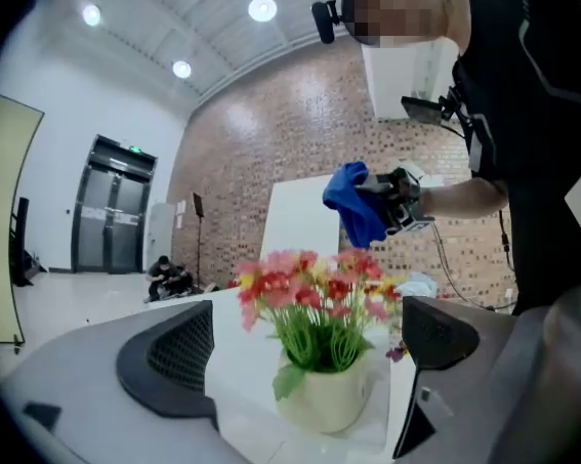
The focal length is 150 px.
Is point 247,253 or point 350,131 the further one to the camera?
point 247,253

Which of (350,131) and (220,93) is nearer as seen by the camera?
(350,131)

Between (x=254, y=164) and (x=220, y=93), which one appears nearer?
(x=254, y=164)

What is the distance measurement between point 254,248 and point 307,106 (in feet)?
7.46

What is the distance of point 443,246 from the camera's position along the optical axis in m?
1.07

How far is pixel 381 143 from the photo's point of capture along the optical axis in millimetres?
1428

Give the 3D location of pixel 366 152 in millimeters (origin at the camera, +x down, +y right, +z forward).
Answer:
(-914, 846, 1511)

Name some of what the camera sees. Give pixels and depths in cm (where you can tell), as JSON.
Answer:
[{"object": "brick wall", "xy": [284, 151], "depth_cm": 205.5}, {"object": "flower pot", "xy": [330, 397]}]

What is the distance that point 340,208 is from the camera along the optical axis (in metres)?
0.26

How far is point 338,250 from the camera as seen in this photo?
144.1 centimetres

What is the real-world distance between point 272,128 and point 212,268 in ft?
8.31

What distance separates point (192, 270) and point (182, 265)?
0.41m

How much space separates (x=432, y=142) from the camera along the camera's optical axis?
1.14 m

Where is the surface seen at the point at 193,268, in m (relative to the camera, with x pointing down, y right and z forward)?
(0.734, -1.938, 2.848)

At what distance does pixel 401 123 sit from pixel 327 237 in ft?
5.35

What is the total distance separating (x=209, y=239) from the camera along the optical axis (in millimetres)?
2650

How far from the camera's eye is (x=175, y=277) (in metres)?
2.34

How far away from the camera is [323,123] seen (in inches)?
71.00
